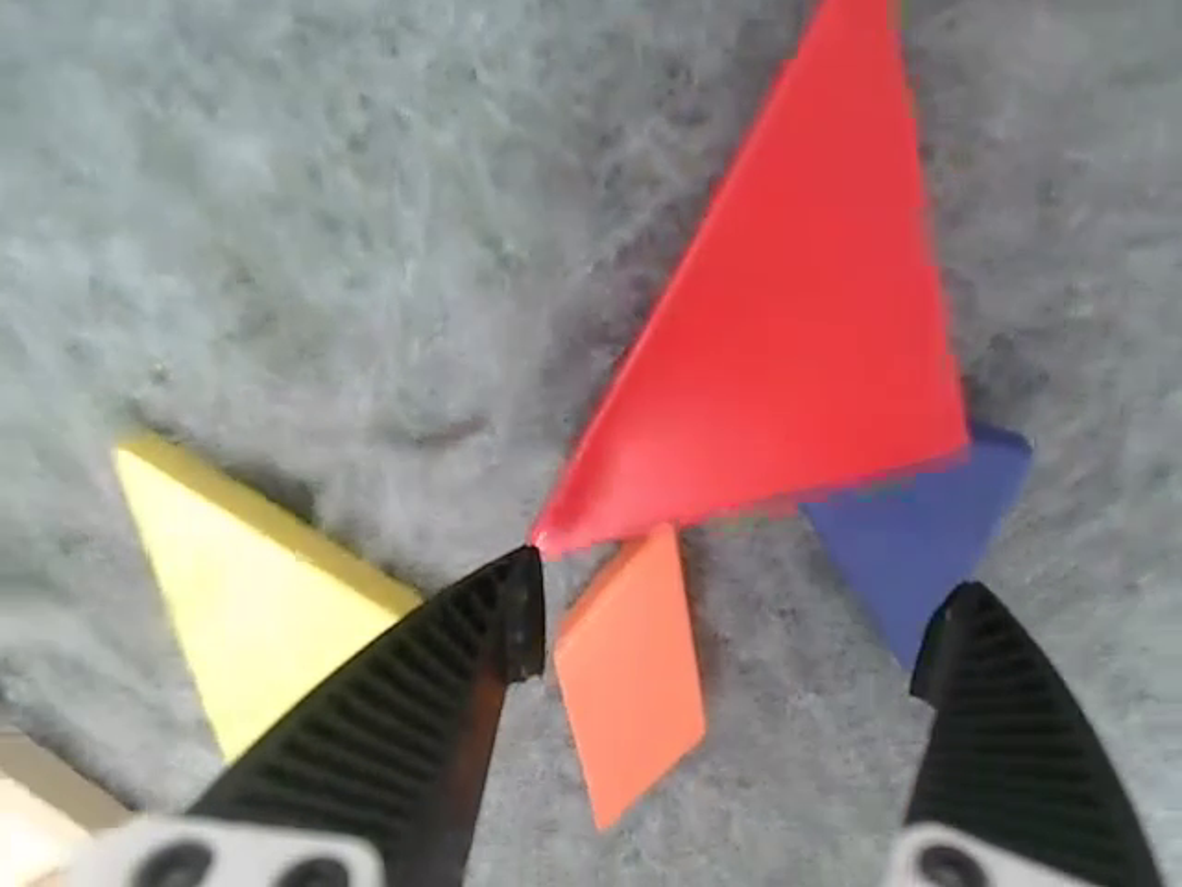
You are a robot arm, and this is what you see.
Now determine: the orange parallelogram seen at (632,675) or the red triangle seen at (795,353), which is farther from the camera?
the orange parallelogram
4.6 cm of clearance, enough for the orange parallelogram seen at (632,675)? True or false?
true
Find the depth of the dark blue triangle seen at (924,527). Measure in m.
about 0.137 m
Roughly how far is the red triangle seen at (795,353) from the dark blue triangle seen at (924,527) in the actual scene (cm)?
about 3.9 cm
